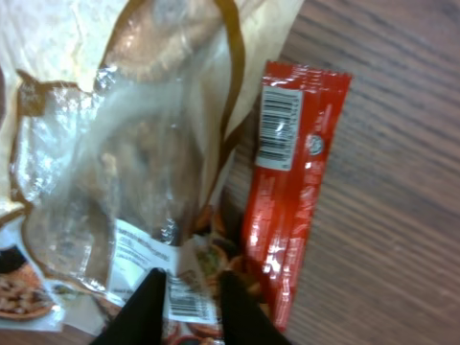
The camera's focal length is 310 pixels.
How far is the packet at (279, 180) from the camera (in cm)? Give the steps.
Actual size ≈ 8.9 cm
Edge pixels: (255, 274), (309, 67)
Size in the image = √((309 − 255)² + (274 − 67)²) = 214 px
Distance from the camera = focal length × actual size / size in the image = 310 × 8.9 / 214 = 12.9 cm
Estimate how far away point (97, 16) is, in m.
0.12
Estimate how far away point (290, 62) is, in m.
0.13
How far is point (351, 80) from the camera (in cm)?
12.3
